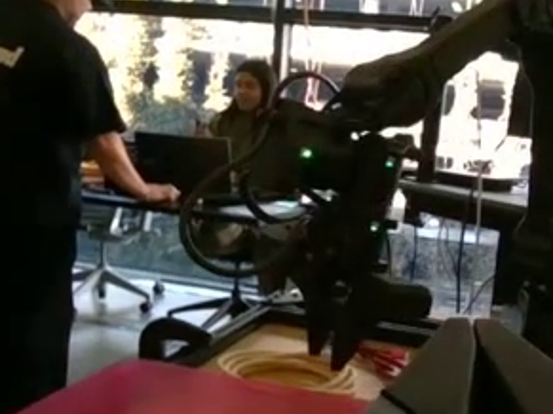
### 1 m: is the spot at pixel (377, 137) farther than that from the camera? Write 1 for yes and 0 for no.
0

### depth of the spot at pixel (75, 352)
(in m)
about 3.06 m

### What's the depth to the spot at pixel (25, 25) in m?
about 1.75 m

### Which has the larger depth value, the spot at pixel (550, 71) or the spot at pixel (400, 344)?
the spot at pixel (400, 344)

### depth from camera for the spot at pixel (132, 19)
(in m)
about 4.09 m

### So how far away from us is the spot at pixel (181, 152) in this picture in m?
about 2.54 m

